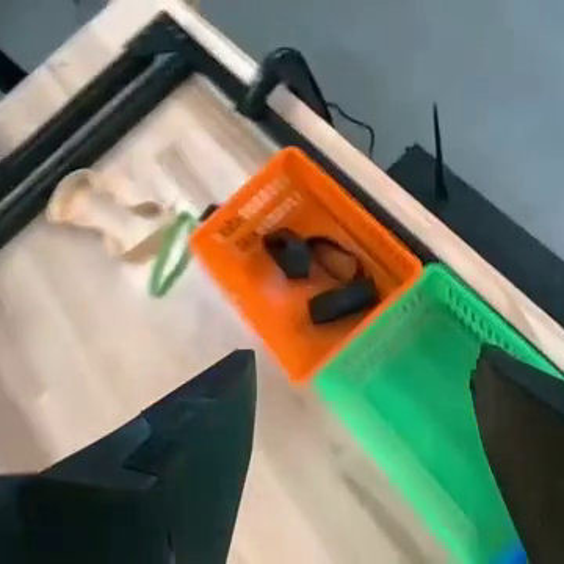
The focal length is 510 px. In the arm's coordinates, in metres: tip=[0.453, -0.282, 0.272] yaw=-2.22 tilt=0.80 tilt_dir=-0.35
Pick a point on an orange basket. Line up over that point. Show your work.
Orange basket: at (293, 198)
Going straight down, the gripper lands at: (453, 456)
Error right in the image ≈ -0.110 m
Error up in the image ≈ 0.204 m
Image right, in the arm's axes = (cos(yaw), sin(yaw)) = (cos(-2.22), sin(-2.22)) = (-0.605, -0.797)
Image up, in the arm's axes = (-sin(yaw), cos(yaw)) = (0.797, -0.605)
Move = error right · image right + error up · image up = -0.110 · (-0.605, -0.797) + 0.204 · (0.797, -0.605) = (0.229, -0.036) m
Goal = tip + move = (0.453, -0.282) + (0.229, -0.036) = (0.682, -0.318) m
Length of the move = √(0.229² + (-0.036)²) = 0.232 m
Lined up before the move (within 0.02 m)? 0.232 ≥ 0.02, so no
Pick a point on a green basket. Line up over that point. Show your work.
Green basket: at (392, 384)
Going straight down, the gripper lands at: (453, 456)
Error right in the image ≈ -0.039 m
Error up in the image ≈ 0.050 m
Image right, in the arm's axes = (cos(yaw), sin(yaw)) = (cos(-2.22), sin(-2.22)) = (-0.605, -0.797)
Image up, in the arm's axes = (-sin(yaw), cos(yaw)) = (0.797, -0.605)
Move = error right · image right + error up · image up = -0.039 · (-0.605, -0.797) + 0.050 · (0.797, -0.605) = (0.063, 0.001) m
Goal = tip + move = (0.453, -0.282) + (0.063, 0.001) = (0.516, -0.281) m
Length of the move = √(0.063² + 0.001²) = 0.063 m
Lined up before the move (within 0.02 m)? 0.063 ≥ 0.02, so no
